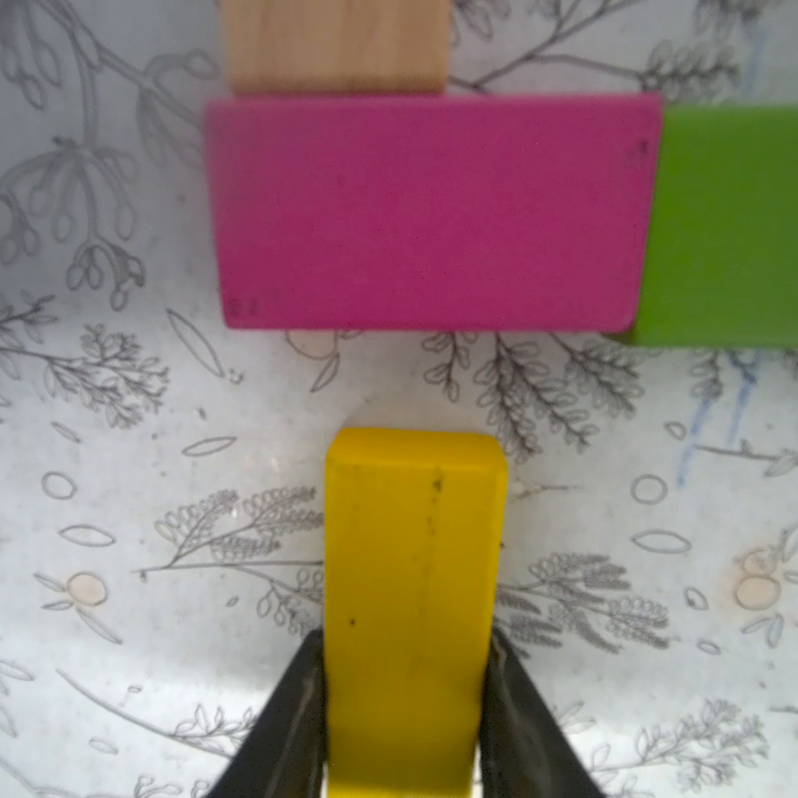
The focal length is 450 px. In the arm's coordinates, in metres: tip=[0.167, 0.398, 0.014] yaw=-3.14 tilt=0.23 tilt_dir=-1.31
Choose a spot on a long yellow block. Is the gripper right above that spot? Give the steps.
Long yellow block: pixel (413, 588)
Going straight down, the gripper lands at: (406, 654)
Offset right in the image ≈ 0.002 m
Offset up in the image ≈ 0.023 m
Image right, in the arm's axes = (cos(yaw), sin(yaw)) = (cos(-3.14), sin(-3.14)) = (-1.000, -0.002)
Image up, in the arm's axes = (-sin(yaw), cos(yaw)) = (0.002, -1.000)
Move = offset right × image right + offset up × image up = 0.002 × (-1.000, -0.002) + 0.023 × (0.002, -1.000) = (-0.002, -0.023) m
Target = tip + move = (0.167, 0.398) + (-0.002, -0.023) = (0.165, 0.375) m
Length of the move = √((-0.002)² + (-0.023)²) = 0.023 m
Lined up (within 0.02 m)? 0.023 ≥ 0.02, so no
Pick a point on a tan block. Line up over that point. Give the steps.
Tan block: pixel (334, 44)
Going straight down, the gripper lands at: (406, 654)
Offset right in the image ≈ -0.009 m
Offset up in the image ≈ 0.100 m
Image right, in the arm's axes = (cos(yaw), sin(yaw)) = (cos(-3.14), sin(-3.14)) = (-1.000, -0.002)
Image up, in the arm's axes = (-sin(yaw), cos(yaw)) = (0.002, -1.000)
Move = offset right × image right + offset up × image up = -0.009 × (-1.000, -0.002) + 0.100 × (0.002, -1.000) = (0.009, -0.100) m
Target = tip + move = (0.167, 0.398) + (0.009, -0.100) = (0.176, 0.298) m
Length of the move = √(0.009² + (-0.100)²) = 0.100 m
Lined up before moving (within 0.02 m)? 0.100 ≥ 0.02, so no
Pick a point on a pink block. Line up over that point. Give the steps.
Pink block: pixel (431, 212)
Going straight down, the gripper lands at: (406, 654)
Offset right in the image ≈ 0.003 m
Offset up in the image ≈ 0.081 m
Image right, in the arm's axes = (cos(yaw), sin(yaw)) = (cos(-3.14), sin(-3.14)) = (-1.000, -0.002)
Image up, in the arm's axes = (-sin(yaw), cos(yaw)) = (0.002, -1.000)
Move = offset right × image right + offset up × image up = 0.003 × (-1.000, -0.002) + 0.081 × (0.002, -1.000) = (-0.003, -0.081) m
Target = tip + move = (0.167, 0.398) + (-0.003, -0.081) = (0.164, 0.317) m
Length of the move = √((-0.003)² + (-0.081)²) = 0.081 m
Lined up before moving (within 0.02 m)? 0.081 ≥ 0.02, so no
